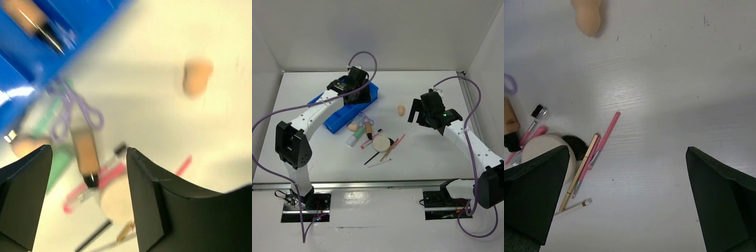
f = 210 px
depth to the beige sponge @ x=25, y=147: 291 mm.
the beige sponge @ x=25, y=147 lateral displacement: 94 mm to the left.
